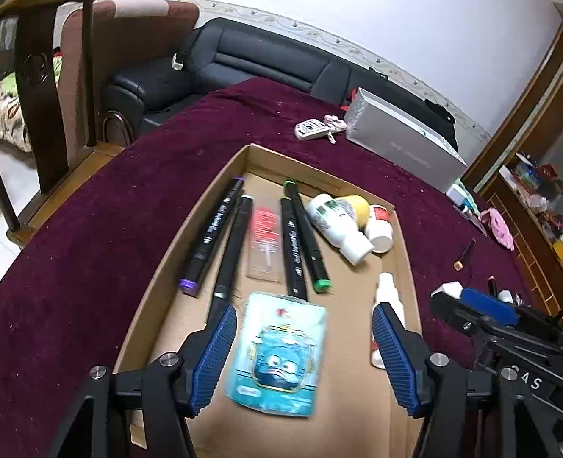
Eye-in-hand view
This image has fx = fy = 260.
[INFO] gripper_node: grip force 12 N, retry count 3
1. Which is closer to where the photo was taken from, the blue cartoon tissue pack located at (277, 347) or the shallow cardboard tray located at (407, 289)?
blue cartoon tissue pack
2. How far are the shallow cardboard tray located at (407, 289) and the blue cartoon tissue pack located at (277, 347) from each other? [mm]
150
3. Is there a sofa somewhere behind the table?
Yes, there is.
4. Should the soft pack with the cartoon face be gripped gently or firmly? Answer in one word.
Gently
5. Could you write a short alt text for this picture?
A robot gripper reaches over an open box of pens, small bottles and a cartoon-printed pack on a table with a dark purple cloth.
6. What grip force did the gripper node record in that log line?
The log line records a grip force of 12 N.
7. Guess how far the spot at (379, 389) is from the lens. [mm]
173
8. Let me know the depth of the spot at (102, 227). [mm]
181
